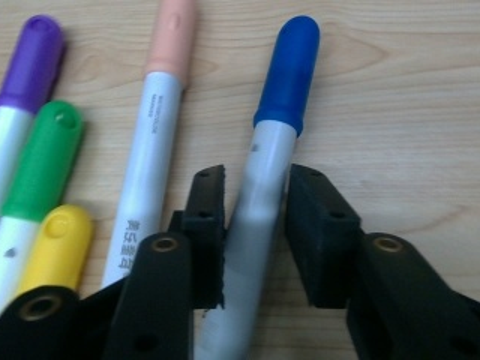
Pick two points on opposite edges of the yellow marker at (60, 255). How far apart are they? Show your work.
Actual size ≈ 1.7 cm
Endpoints: (32, 246), (85, 263)
Size in the image = √((85 − 32)² + (263 − 246)²) = 56 px
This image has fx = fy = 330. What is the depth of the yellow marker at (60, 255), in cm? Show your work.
Distance = focal length × actual size / size in the image = 330 × 1.7 / 56 = 10.0 cm
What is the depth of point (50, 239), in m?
0.105
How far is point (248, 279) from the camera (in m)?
0.083
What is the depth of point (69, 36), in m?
0.152
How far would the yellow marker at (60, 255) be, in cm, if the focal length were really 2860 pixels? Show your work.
Distance = focal length × actual size / size in the image = 2860 × 1.7 / 56 = 86.8 cm
